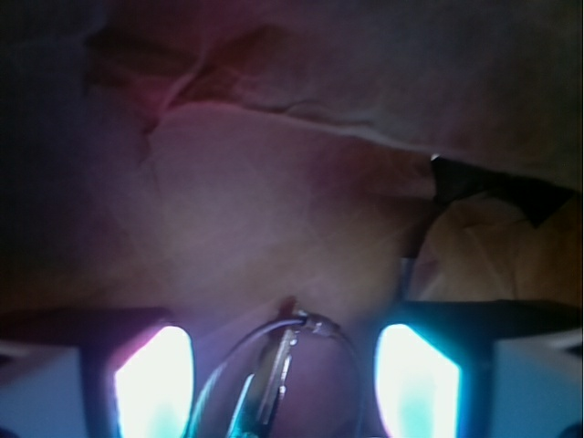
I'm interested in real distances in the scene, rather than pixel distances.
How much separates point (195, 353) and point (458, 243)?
84mm

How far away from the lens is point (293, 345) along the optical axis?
75 mm

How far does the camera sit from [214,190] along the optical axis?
0.066 meters

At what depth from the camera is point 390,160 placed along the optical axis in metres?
0.086

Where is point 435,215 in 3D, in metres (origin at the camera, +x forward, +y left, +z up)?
(0.094, -0.050, 0.002)

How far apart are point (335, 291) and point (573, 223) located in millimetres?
75

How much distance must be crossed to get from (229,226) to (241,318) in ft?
0.073

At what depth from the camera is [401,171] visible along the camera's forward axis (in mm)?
89

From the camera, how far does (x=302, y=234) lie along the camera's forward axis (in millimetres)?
79

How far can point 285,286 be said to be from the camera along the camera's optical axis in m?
0.077

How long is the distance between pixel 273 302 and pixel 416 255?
4.7cm

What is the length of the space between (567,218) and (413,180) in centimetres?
4.7

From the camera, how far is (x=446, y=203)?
0.311 ft

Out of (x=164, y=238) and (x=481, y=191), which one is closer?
(x=164, y=238)

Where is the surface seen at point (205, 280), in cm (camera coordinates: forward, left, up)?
(6.9, 1.7, -1.3)

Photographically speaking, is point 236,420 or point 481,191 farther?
point 481,191

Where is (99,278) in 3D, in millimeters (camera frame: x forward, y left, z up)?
(60, 36, -11)

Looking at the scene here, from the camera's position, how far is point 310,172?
7.6 centimetres

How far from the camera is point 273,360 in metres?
0.073

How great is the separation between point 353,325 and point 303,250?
0.082ft
